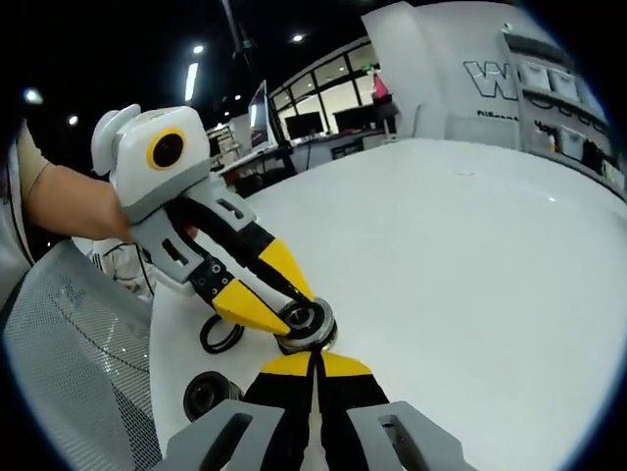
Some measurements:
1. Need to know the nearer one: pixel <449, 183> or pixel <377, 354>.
Pixel <377, 354>
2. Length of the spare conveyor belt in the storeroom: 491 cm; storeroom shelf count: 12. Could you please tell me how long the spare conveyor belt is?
491 cm
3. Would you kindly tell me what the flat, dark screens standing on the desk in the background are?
They appear to be computer monitors.
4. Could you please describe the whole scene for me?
Two grippers with yellow-tipped fingers meet at a round metal part on a white table, with black round parts lying nearby. A person's arm is at the left, beside a grey mesh surface. Behind the table is an office-like room with monitors, shelves and ceiling lights.
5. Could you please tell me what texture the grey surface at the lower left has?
It has a mesh texture with many small holes.
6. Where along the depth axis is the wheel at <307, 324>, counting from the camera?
About 12.3 cm
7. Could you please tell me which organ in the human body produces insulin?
The pancreas
